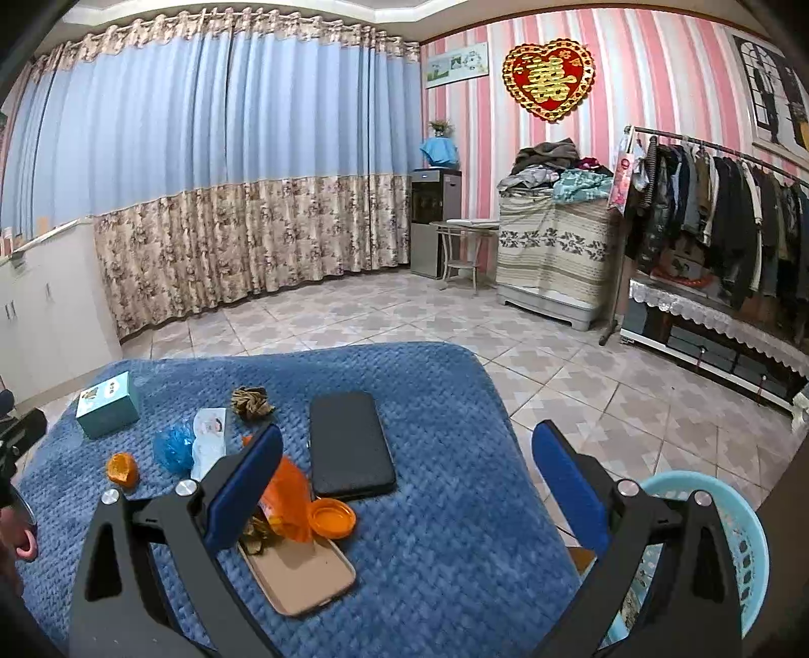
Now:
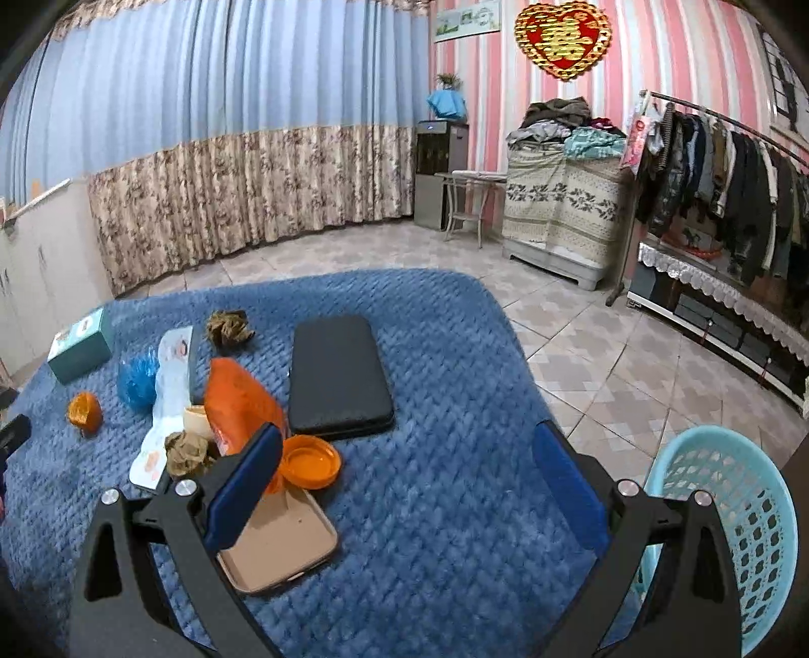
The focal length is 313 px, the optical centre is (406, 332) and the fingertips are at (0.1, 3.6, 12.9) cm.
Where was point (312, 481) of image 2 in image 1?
[334, 533]
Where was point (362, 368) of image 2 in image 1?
[368, 440]
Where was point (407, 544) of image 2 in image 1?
[408, 577]
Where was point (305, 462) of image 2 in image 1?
[328, 518]
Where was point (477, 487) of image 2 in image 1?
[460, 534]
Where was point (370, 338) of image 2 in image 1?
[374, 412]
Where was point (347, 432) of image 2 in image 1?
[359, 494]
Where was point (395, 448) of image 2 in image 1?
[397, 506]
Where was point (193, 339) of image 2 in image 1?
[227, 418]
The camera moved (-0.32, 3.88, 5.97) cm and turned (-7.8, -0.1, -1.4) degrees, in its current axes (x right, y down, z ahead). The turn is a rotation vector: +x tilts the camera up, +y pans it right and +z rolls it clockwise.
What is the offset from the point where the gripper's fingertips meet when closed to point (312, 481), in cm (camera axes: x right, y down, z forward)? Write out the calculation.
Match in image 1: (334, 533)
Lens distortion: too large to triangulate
Depth ~ 16.6 cm
Right of the camera ~ -5.6 cm
Down from the camera ~ 9.0 cm
Offset = (right, down, depth) - fingertips = (-5.6, 9.0, 16.6) - (0.1, 3.6, 12.9) = (-5.7, 5.4, 3.7) cm
Between the fingers? no
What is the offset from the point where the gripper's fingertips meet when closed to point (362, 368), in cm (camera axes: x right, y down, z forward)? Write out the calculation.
Match in image 1: (368, 440)
Lens distortion: too large to triangulate
Depth ~ 25.9 cm
Right of the camera = (x - centre x) * depth / focal length = (362 - 406) * 25.9 / 313 = -3.6 cm
Down from the camera = (y - centre y) * depth / focal length = (368 - 332) * 25.9 / 313 = 3.0 cm
Offset = (right, down, depth) - fingertips = (-3.6, 3.0, 25.9) - (0.1, 3.6, 12.9) = (-3.7, -0.6, 13.0) cm
Between the fingers? no
